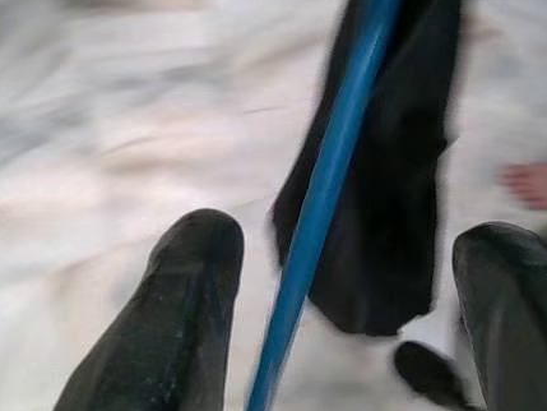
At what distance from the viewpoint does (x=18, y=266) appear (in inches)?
34.87

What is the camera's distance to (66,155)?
966 mm

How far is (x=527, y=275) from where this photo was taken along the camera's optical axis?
0.234 ft

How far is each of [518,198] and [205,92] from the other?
0.611 meters

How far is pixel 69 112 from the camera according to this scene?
3.310ft

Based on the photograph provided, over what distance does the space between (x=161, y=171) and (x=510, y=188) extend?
0.622m

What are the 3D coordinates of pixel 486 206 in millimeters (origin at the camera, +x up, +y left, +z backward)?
(-1, -372, -880)

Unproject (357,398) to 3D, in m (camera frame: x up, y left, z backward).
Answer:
(-0.294, -0.128, -0.771)

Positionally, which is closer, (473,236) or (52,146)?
(473,236)

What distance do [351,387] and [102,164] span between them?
579 mm

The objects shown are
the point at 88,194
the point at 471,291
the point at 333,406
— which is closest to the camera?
the point at 471,291

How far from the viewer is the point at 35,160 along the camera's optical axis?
38.03 inches

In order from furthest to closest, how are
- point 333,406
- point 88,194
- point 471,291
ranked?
point 88,194, point 333,406, point 471,291

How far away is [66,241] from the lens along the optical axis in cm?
89.6

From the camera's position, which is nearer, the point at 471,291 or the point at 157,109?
the point at 471,291

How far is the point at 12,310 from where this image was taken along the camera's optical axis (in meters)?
0.858

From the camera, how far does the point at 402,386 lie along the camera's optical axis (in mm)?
772

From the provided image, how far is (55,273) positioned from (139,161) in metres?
0.238

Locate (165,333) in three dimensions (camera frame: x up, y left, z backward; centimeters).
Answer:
(-1.5, 1.3, -6.1)

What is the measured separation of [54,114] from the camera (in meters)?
1.009

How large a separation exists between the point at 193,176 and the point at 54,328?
1.097ft

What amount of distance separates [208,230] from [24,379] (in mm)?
854
